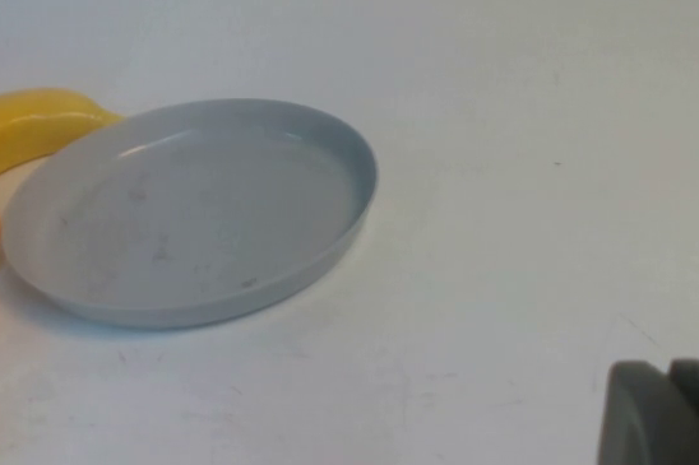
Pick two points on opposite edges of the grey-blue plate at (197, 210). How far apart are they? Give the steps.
Real span ≈ 19.1 cm
Edges: (1, 249), (376, 181)
Span in pixels = sqrt((376 - 1)^2 + (249 - 181)^2) = 381 px
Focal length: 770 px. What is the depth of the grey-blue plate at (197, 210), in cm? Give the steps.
Distance from the camera = focal length * real span / span in pixels = 770 * 19.1 / 381 = 38.6 cm
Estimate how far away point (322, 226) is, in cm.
40.3
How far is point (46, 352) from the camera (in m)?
0.345
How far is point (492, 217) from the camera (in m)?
0.406
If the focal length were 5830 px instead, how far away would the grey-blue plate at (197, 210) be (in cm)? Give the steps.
Distance from the camera = focal length * real span / span in pixels = 5830 * 19.1 / 381 = 292.3 cm
